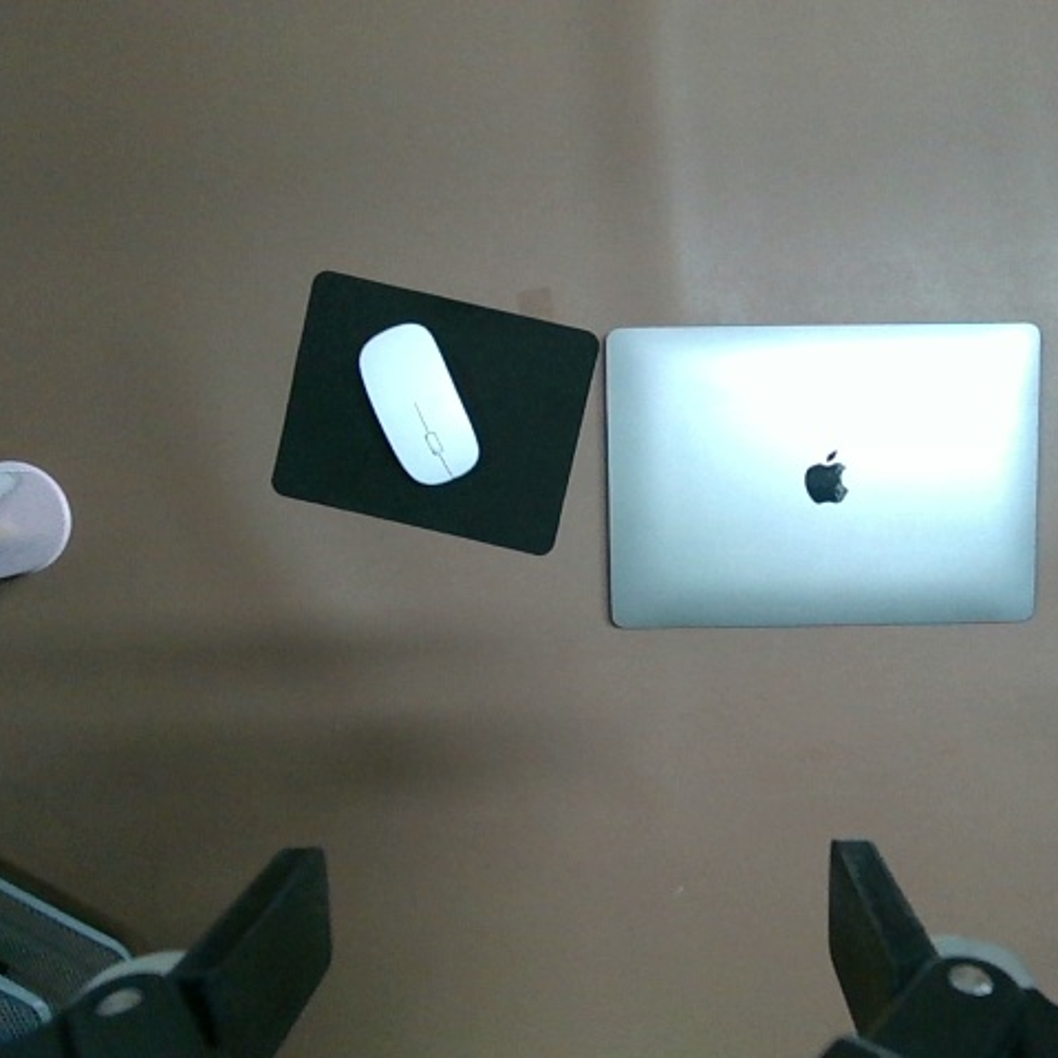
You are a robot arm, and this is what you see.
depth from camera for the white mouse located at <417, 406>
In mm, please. Looks like 585 millimeters.
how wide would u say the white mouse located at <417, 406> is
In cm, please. Around 5.6 centimeters, I'd say.
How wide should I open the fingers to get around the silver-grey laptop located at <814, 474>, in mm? 208 millimeters, roughly.
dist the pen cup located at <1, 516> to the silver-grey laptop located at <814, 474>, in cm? Roughly 54.9 centimeters.
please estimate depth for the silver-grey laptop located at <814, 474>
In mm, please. The silver-grey laptop located at <814, 474> sits about 601 millimeters away.
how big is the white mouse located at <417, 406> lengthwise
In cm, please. I'd say 11.0 centimeters.
